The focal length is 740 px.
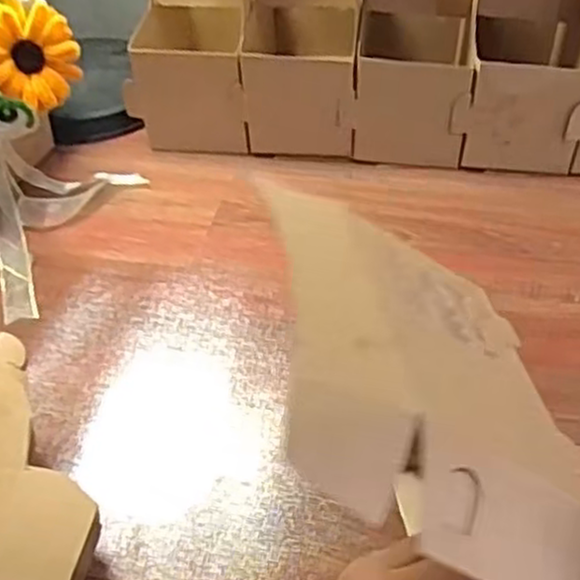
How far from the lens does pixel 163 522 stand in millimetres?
402

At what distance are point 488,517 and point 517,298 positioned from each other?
33.2 cm

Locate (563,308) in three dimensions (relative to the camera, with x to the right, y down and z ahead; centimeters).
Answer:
(19.5, 1.5, 51.5)

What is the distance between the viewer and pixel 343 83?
2.065 feet

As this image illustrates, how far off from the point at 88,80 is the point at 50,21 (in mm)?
169

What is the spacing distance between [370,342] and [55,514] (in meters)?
0.220

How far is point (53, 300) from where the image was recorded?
55.2 centimetres

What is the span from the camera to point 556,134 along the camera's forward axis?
2.033 feet

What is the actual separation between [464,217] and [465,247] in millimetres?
47

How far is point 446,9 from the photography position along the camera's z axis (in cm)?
66.6

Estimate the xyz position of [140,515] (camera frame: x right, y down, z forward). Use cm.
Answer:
(-8.3, 12.7, 40.4)

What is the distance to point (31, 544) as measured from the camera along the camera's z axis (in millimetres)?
361

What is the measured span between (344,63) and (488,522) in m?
0.476

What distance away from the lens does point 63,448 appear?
0.446 m

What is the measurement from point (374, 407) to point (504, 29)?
2.083 ft

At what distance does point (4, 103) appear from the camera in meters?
0.563

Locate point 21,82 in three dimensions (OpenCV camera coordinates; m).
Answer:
(-0.199, -0.151, 0.594)

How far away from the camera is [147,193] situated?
2.156 ft
